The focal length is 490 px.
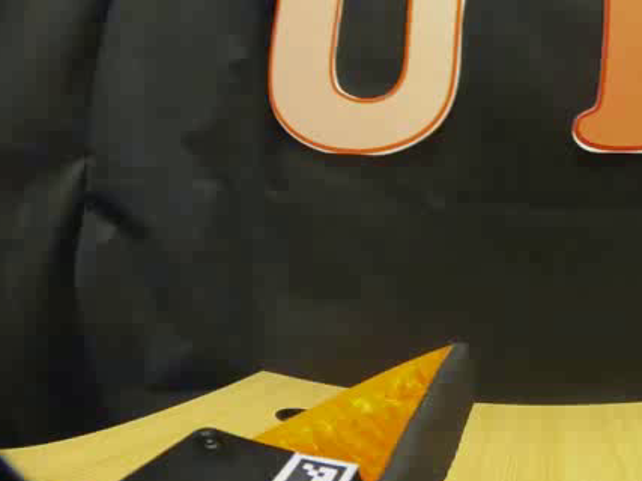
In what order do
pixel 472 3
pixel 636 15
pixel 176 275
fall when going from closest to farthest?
1. pixel 636 15
2. pixel 472 3
3. pixel 176 275

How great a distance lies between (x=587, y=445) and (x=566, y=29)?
0.61 metres

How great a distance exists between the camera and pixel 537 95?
51.4 cm

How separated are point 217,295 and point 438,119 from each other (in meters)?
0.48

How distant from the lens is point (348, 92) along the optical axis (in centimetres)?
63.1

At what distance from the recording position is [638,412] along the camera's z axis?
0.54 meters

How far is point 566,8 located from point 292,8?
1.303 feet

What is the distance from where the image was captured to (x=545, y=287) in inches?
22.31

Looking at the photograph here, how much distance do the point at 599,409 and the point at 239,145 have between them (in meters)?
0.68

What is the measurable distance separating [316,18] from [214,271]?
45.9 cm

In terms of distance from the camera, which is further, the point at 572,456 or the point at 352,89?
the point at 352,89

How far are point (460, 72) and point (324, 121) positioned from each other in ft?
0.67

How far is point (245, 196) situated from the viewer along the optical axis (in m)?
0.75

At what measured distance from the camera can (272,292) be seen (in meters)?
0.76

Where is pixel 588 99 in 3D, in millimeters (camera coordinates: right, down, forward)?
(314, -191, 485)

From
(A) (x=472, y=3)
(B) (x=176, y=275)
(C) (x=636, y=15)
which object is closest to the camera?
(C) (x=636, y=15)

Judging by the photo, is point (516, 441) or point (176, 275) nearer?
point (516, 441)

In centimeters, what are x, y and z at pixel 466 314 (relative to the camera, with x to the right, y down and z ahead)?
(18.7, 11.5, 62.4)

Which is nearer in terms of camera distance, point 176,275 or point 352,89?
point 352,89

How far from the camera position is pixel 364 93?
2.036 feet

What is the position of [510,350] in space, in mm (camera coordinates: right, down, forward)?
(240, 177, 611)

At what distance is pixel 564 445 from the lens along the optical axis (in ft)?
1.69

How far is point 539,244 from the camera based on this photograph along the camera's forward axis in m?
0.56
